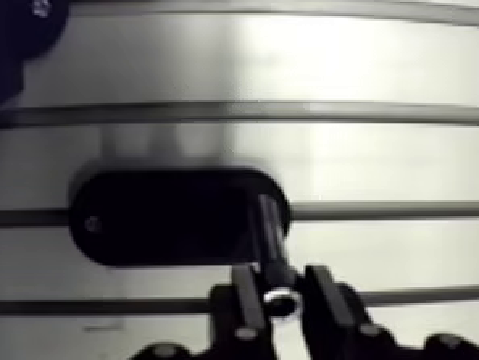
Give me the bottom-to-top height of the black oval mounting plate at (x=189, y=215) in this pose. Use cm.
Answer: 1.7
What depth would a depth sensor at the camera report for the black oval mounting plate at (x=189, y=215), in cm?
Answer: 28.4
